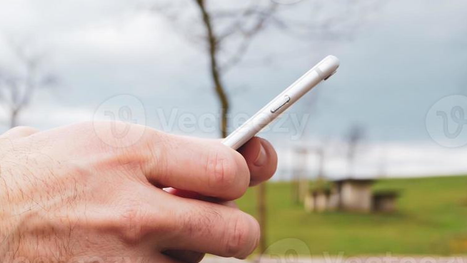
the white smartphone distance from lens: 16 inches
